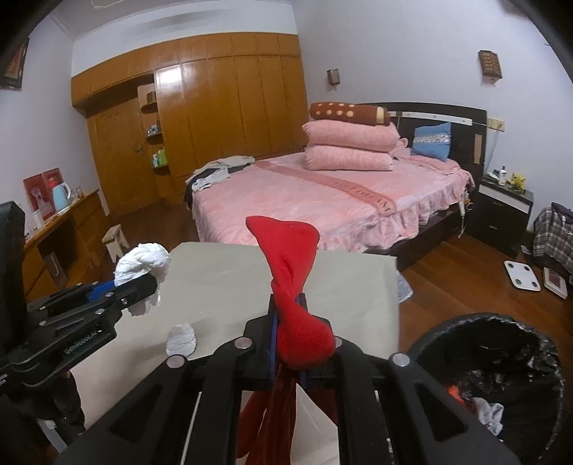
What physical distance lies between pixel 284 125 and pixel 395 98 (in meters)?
1.890

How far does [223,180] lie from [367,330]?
1475 millimetres

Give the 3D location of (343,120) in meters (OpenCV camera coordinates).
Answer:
(0.367, -0.794, 1.222)

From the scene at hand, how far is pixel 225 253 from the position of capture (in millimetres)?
552

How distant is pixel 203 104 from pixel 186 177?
1.099 m

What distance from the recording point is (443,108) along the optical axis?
134.7 centimetres

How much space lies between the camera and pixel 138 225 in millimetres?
2503

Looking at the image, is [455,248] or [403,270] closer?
[403,270]

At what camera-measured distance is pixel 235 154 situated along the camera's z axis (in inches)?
120.63

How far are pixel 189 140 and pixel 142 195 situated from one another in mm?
1284

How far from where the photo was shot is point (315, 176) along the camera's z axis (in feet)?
4.194

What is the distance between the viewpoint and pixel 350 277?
16.40 inches

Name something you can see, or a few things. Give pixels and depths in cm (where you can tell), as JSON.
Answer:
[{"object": "pink bed", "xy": [322, 200], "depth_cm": 93.1}, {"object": "black-lined trash bin", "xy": [501, 376]}, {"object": "desk", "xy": [61, 229]}, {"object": "twisted red cloth", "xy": [290, 272], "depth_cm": 13.1}, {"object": "white scale", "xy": [521, 275]}, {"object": "small stool", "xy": [116, 240], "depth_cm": 163.4}]

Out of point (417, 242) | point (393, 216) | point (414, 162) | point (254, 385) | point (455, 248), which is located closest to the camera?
point (254, 385)

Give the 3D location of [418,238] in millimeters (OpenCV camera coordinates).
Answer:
(708, -34, 1036)

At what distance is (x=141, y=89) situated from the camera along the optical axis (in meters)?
2.099

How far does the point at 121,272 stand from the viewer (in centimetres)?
13.9

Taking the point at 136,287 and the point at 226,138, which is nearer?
the point at 136,287
